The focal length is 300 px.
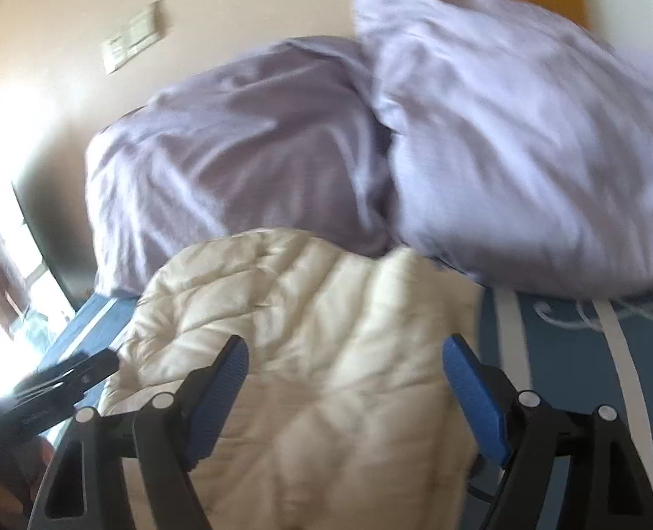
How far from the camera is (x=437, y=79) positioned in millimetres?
251

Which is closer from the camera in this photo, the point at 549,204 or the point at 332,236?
the point at 549,204

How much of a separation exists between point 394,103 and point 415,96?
2.4cm

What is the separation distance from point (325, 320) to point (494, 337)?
0.180m

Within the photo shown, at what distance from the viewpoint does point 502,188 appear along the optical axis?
23.7 cm

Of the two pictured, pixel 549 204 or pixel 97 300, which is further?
pixel 97 300

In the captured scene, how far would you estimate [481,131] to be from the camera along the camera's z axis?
23.9cm

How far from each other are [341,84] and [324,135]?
0.069 metres

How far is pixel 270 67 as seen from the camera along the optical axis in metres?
0.301

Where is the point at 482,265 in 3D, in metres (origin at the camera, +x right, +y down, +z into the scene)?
(0.164, 0.001, 0.288)

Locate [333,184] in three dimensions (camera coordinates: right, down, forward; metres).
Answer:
(0.008, -0.090, 0.329)

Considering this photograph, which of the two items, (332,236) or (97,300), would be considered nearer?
(332,236)

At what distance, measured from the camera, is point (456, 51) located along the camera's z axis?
22.3cm

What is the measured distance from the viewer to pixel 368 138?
1.056 feet

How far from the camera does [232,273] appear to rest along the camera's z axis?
234 millimetres

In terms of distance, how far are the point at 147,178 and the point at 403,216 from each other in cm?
34.4

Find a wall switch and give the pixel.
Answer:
(134, 40)

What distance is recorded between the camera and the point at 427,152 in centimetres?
26.2
